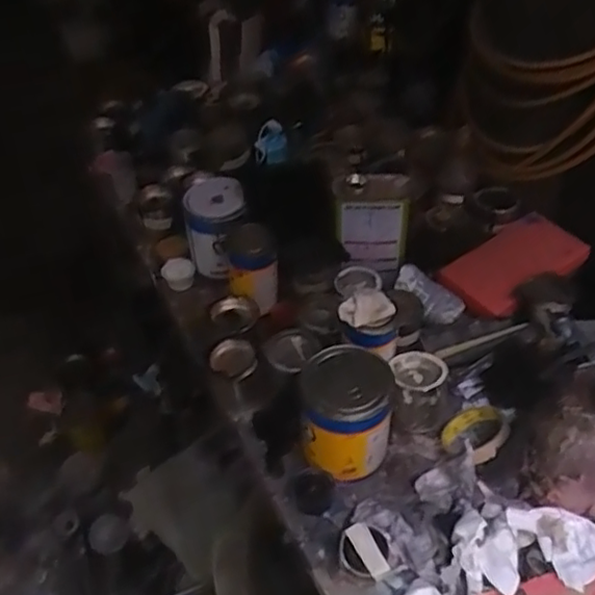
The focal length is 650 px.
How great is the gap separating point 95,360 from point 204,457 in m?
0.459

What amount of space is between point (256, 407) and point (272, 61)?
79.4cm

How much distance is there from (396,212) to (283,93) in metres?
0.452

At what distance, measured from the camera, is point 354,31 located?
1.450m

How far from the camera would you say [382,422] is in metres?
0.709

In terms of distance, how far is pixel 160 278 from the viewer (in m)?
1.027

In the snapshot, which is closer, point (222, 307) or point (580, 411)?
point (580, 411)

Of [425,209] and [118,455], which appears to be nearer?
[425,209]

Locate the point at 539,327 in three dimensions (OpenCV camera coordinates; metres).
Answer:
(0.324, 0.040, 0.861)

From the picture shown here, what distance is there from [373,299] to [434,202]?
312 millimetres

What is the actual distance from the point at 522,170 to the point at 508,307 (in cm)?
42.2

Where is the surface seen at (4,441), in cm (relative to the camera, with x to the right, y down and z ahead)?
(-81.7, 40.2, 182.3)

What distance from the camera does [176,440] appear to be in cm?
155.1

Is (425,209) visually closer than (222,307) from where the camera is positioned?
No

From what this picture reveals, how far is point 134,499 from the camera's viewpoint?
4.628 feet

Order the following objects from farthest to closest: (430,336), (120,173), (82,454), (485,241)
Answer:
(82,454) > (120,173) > (485,241) > (430,336)

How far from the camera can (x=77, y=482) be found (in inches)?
58.27

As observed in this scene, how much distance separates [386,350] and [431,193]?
315 mm

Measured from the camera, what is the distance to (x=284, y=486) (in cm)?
75.7

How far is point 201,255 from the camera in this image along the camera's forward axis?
983mm

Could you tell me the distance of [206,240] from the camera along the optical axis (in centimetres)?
95.9

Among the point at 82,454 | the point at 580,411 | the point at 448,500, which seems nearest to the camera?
the point at 580,411

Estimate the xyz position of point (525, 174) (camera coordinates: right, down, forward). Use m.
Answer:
(0.435, -0.235, 1.226)
